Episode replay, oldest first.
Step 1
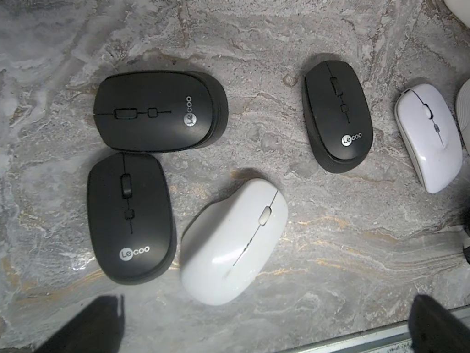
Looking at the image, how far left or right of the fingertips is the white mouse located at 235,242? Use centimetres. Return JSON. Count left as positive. {"left_cm": 2.6}
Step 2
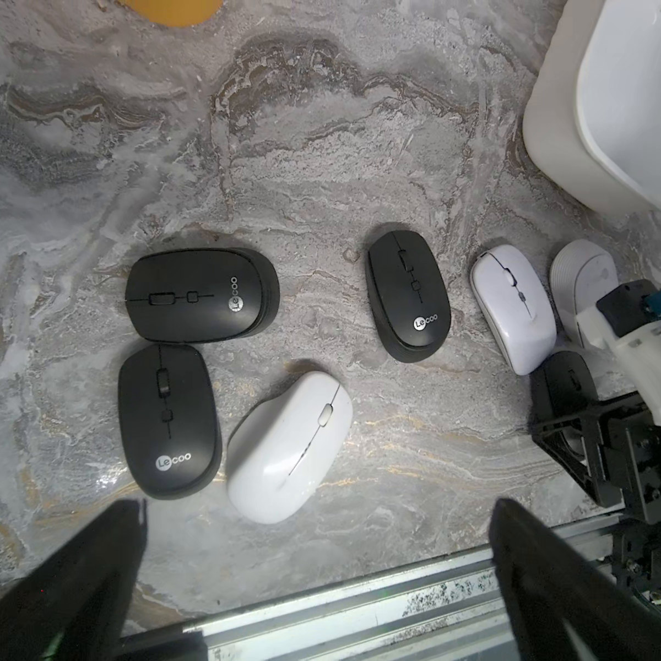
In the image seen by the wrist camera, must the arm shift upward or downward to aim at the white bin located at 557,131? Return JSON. {"result": "up"}
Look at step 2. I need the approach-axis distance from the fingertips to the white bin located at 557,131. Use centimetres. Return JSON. {"result_cm": 25.6}
